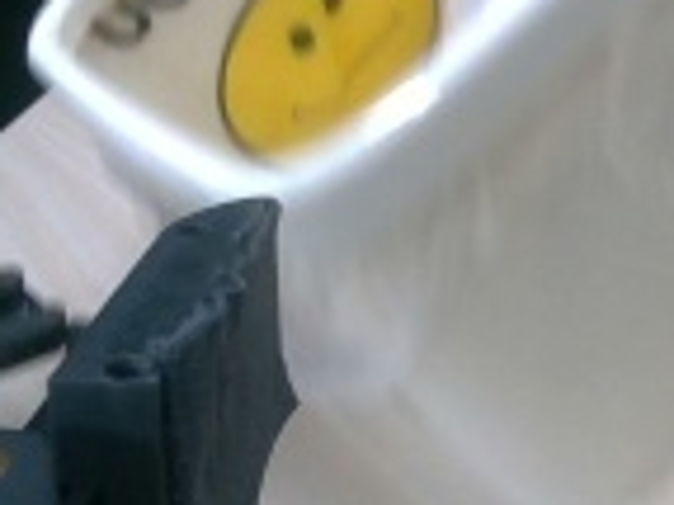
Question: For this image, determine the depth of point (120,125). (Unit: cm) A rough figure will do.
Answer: 22 cm.

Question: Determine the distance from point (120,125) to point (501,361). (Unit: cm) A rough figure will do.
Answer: 9 cm.

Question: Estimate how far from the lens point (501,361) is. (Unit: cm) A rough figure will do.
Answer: 22 cm.

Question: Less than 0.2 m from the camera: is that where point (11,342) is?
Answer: No.

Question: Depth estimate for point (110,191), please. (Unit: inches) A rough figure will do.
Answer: 20 in.

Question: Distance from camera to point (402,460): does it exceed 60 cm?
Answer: No.

